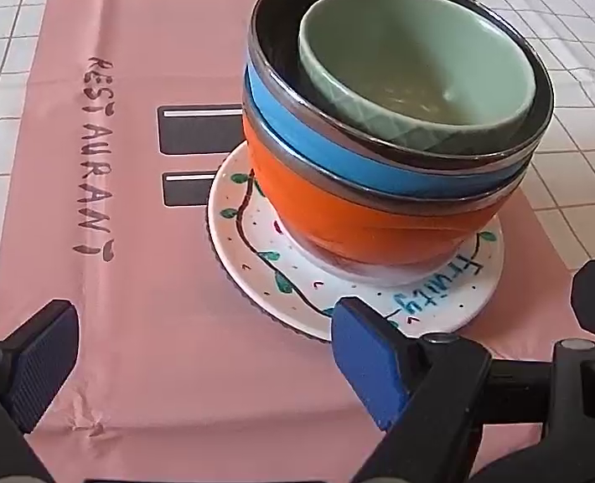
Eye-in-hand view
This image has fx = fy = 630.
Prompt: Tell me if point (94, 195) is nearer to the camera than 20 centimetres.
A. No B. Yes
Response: A.

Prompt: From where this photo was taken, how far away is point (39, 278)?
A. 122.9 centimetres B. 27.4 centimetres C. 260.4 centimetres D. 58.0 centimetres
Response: B.

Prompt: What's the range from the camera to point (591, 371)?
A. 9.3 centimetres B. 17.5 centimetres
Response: A.

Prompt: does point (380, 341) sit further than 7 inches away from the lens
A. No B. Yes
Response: A.

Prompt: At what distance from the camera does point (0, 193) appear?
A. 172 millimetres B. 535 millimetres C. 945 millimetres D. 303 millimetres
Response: D.

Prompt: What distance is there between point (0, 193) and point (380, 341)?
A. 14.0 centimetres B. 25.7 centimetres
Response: B.

